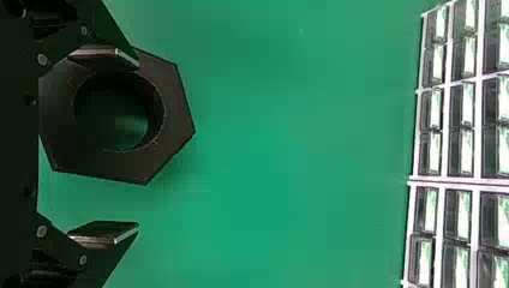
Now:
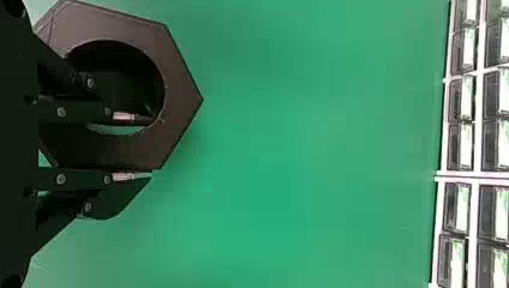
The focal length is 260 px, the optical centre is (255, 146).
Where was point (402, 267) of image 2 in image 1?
[377, 265]
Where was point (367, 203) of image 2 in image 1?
[345, 206]
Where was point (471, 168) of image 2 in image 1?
[438, 173]
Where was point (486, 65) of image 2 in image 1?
[454, 78]
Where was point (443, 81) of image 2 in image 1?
[416, 92]
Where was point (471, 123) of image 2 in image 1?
[439, 131]
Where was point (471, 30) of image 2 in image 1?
[439, 46]
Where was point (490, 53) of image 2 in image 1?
[456, 68]
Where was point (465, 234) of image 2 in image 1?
[432, 234]
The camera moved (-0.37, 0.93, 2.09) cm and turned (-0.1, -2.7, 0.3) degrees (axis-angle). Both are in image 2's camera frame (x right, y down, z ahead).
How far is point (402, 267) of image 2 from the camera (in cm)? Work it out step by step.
Same point in image 1: (377, 265)
Lens distortion: small
With the camera's turn undone = (377, 265) rotated by (0.1, 2.7, -0.3) degrees = (393, 267)
Parallax in x = 393 - 402 = -9 px, too small to triangulate
Depth by eye ~ 36.3 cm
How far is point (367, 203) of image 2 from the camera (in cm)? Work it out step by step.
Same point in image 1: (345, 206)
Lens distortion: small
With the camera's turn undone = (345, 206) rotated by (0.1, 2.7, -0.3) degrees = (359, 206)
Parallax in x = 359 - 367 = -8 px, too small to triangulate
Depth by eye ~ 34.7 cm
